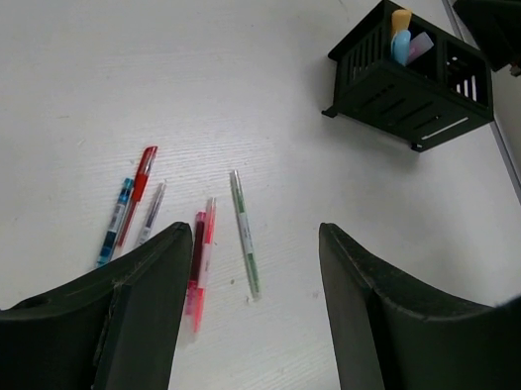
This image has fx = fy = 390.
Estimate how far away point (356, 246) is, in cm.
11.3
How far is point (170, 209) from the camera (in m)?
0.426
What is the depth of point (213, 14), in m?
0.516
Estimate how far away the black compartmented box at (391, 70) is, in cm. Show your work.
True size ≈ 23.1 cm
Edge pixels: (334, 48), (492, 110)
Size in pixels = √((492 − 334)² + (110 − 48)²) = 170 px
Depth = focal length × true size ÷ size in pixels = 390 × 23.1 ÷ 170 = 53.0 cm
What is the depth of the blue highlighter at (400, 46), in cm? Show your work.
True size ≈ 3.7 cm
Edge pixels: (399, 62), (402, 30)
Size in pixels = √((402 − 399)² + (62 − 30)²) = 32 px
Depth = focal length × true size ÷ size in pixels = 390 × 3.7 ÷ 32 = 45.1 cm
